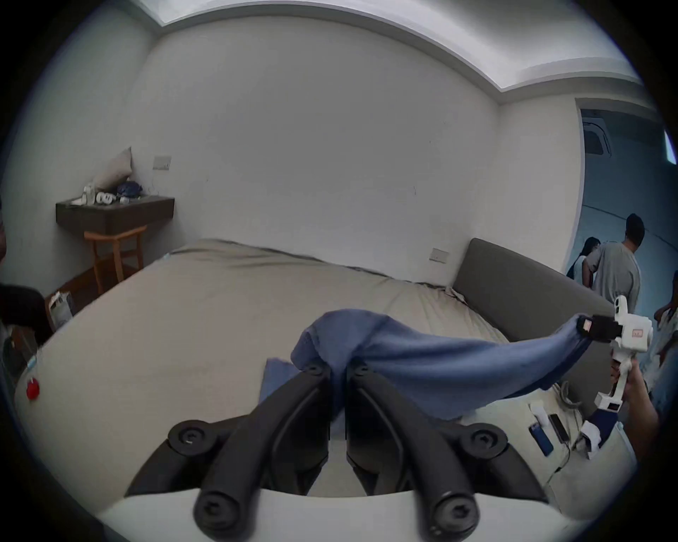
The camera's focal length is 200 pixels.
Prompt: How far off is the surface at (319, 123) from whoever took this picture? Give it in centimeters.
Response: 101.7

Prompt: How far away does the surface at (221, 414) sit from the point where this was shot? Give it in centimeters.
Response: 27.9

Prompt: does the surface at (388, 410) sit closer to the lens than the surface at (185, 241) does
Response: Yes.

Prompt: Find the distance between the surface at (353, 152) and the camera. Give it in centimeters.
Response: 111.5

Prompt: What is the distance between the camera and the surface at (309, 145)? Give it in centimeters.
Response: 106.3

Prompt: Length of the straight line joining the surface at (221, 414) and the surface at (319, 123)? Give it in centimeters.
Response: 140.4

Prompt: I'd like the distance from the camera to the surface at (441, 263). Give it in centimeters.
Response: 148.8

